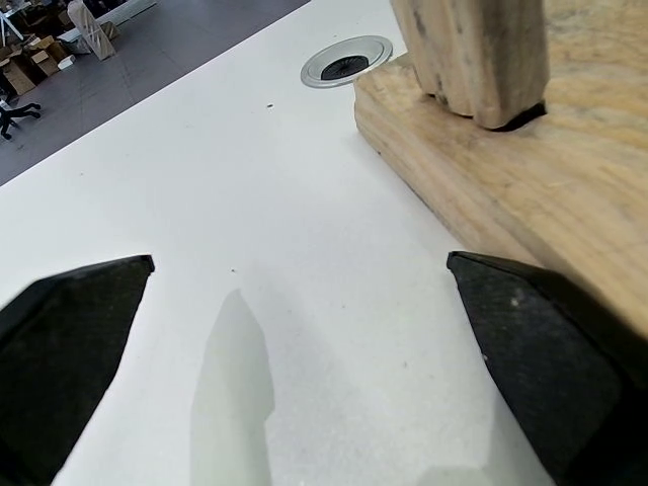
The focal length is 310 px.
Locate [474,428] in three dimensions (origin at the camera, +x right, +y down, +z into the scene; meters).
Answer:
(0.039, 0.044, 0.078)

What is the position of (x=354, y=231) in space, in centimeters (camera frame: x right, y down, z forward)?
(1.3, -1.0, 12.5)

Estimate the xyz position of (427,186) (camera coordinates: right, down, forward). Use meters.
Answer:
(0.040, -0.026, 0.116)

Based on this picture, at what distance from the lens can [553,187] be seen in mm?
78

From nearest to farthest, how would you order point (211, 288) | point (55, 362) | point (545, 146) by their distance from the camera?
1. point (55, 362)
2. point (545, 146)
3. point (211, 288)

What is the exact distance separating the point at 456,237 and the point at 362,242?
0.110 feet

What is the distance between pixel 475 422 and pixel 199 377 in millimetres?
86

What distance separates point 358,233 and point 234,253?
5.7 cm

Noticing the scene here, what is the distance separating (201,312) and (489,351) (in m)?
0.102

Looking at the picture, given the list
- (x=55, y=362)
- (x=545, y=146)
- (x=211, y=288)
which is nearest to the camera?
(x=55, y=362)

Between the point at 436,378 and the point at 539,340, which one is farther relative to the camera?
the point at 436,378

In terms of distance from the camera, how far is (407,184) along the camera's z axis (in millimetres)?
131

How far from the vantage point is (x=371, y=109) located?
0.143 m

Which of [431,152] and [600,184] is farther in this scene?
[431,152]

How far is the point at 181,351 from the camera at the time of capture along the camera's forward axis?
114mm

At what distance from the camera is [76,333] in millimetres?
65

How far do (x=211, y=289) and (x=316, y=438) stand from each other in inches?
2.88

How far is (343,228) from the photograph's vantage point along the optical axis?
127 millimetres

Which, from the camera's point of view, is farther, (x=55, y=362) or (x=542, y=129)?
(x=542, y=129)

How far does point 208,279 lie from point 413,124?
10.6cm

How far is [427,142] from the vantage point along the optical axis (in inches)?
4.30

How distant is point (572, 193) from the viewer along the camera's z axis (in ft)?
0.248

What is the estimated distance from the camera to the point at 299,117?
19.1cm
